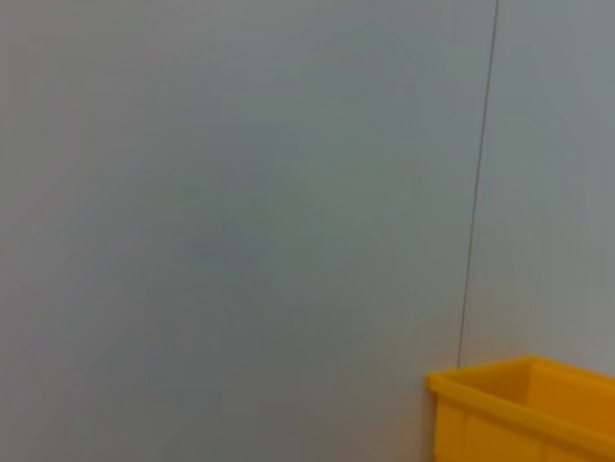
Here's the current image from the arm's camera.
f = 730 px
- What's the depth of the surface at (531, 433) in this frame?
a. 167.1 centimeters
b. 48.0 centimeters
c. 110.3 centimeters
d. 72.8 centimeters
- b. 48.0 centimeters
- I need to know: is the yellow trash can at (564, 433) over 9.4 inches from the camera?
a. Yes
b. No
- a. Yes
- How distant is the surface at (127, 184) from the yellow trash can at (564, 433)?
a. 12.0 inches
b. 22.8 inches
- a. 12.0 inches
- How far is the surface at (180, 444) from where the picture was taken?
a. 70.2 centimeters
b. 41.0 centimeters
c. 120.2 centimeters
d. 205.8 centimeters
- b. 41.0 centimeters
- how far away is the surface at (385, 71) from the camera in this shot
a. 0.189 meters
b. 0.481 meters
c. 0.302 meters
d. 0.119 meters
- b. 0.481 meters
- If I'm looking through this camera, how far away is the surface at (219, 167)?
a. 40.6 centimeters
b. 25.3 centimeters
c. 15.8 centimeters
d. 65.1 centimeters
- a. 40.6 centimeters
